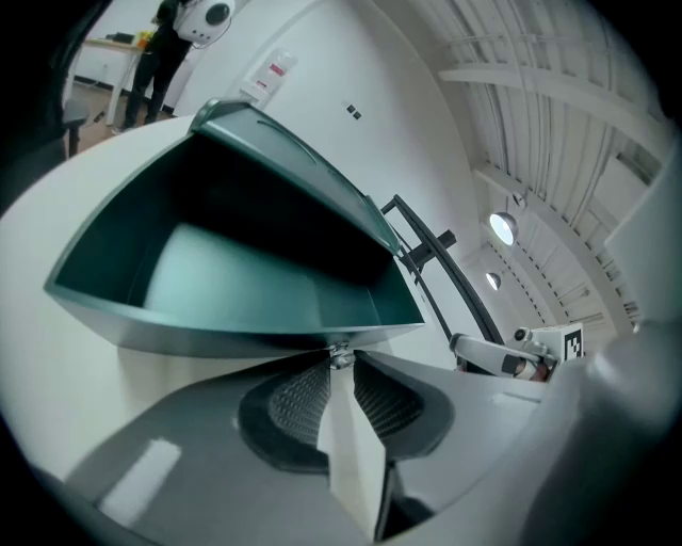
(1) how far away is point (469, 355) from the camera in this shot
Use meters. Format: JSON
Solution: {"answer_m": 0.149}
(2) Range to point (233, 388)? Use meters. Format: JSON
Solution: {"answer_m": 0.051}
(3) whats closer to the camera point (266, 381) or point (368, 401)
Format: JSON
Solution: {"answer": "point (266, 381)"}
